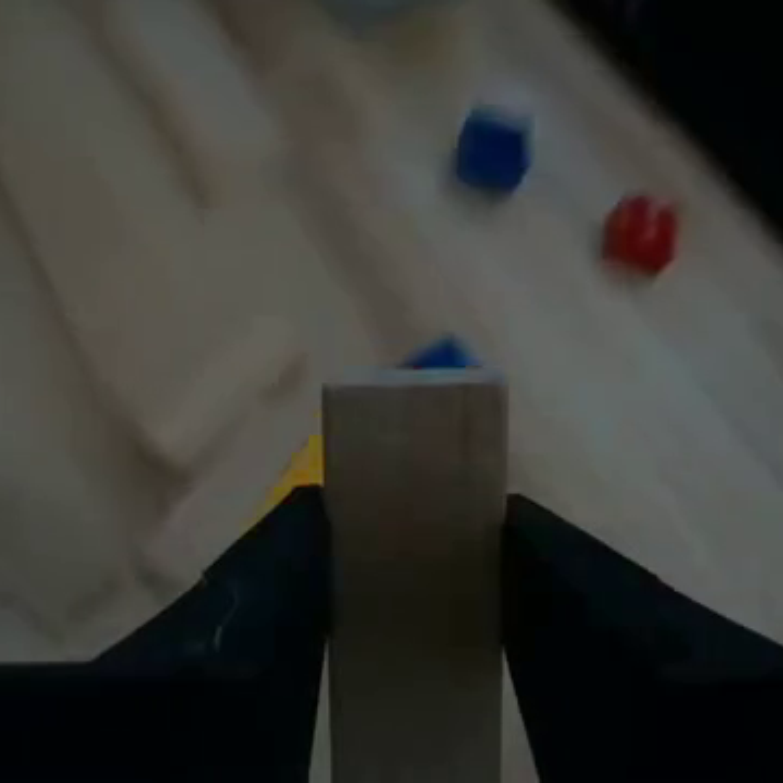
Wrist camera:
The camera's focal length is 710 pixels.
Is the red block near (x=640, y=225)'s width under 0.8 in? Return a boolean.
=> False
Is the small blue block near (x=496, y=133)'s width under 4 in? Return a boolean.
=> True
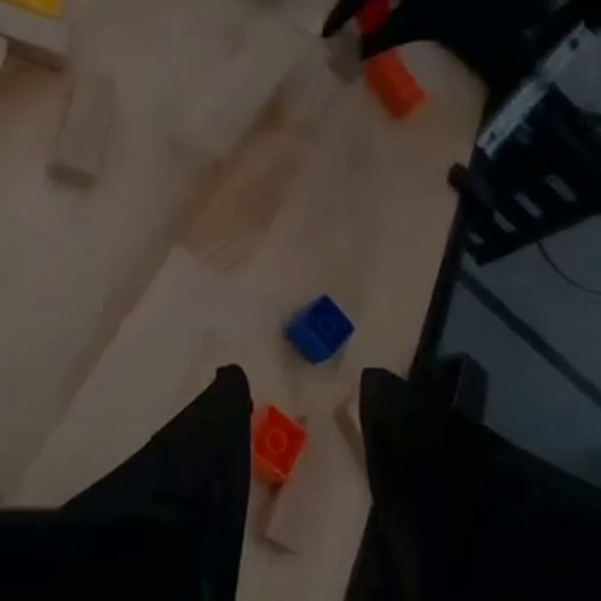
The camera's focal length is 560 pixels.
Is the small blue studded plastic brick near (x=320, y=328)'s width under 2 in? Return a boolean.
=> True
